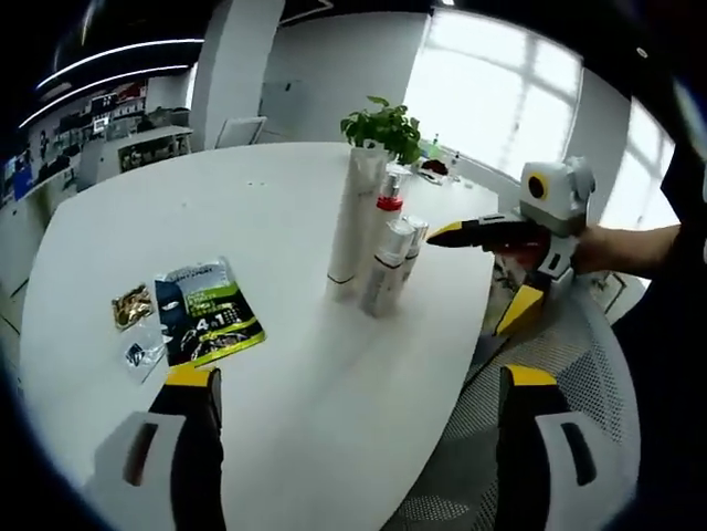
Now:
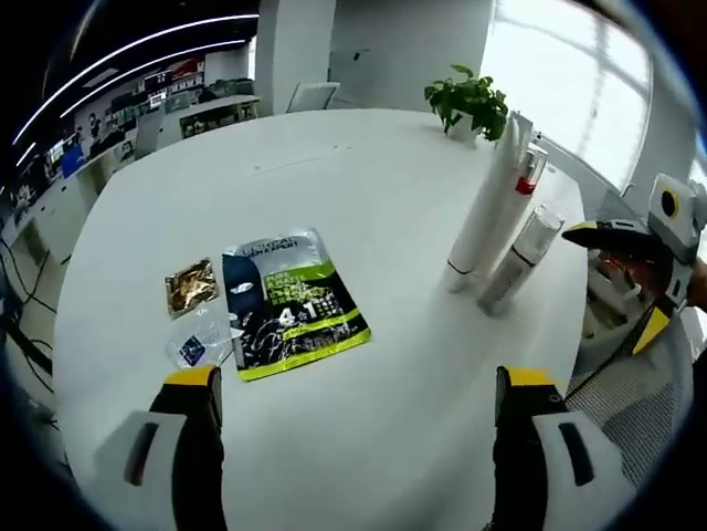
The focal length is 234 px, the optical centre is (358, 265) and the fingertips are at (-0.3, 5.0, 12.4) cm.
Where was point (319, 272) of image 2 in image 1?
[227, 291]
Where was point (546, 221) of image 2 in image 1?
[398, 229]
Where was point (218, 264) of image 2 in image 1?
[152, 288]
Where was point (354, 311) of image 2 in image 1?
[252, 319]
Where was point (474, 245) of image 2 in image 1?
[344, 257]
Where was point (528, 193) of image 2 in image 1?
[394, 209]
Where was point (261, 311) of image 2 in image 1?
[184, 322]
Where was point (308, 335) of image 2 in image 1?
[219, 338]
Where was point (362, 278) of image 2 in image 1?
[264, 294]
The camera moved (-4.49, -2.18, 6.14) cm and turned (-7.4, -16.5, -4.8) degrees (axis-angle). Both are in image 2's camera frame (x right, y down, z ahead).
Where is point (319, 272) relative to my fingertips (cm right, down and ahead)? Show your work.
In image 1: (227, 291)
Lens distortion: too large to triangulate
Estimated depth ~ 24.0 cm
Right of the camera = (x - centre x) * depth / focal length = (319 - 358) * 24.0 / 234 = -4.0 cm
Down from the camera = (y - centre y) * depth / focal length = (272 - 265) * 24.0 / 234 = 0.7 cm
From the fingertips = (right, down, depth) - fingertips = (-4.0, 0.7, 24.0) - (-0.3, 5.0, 12.4) = (-3.7, -4.3, 11.6) cm
Between the fingers? no
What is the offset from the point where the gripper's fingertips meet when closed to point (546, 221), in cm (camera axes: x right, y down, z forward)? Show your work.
In image 1: (398, 229)
Lens distortion: too large to triangulate
Estimated depth ~ 14.3 cm
Right of the camera ~ 15.3 cm
Down from the camera ~ -3.5 cm
From the fingertips = (right, down, depth) - fingertips = (15.3, -3.5, 14.3) - (-0.3, 5.0, 12.4) = (15.6, -8.5, 1.9) cm
Between the fingers? no
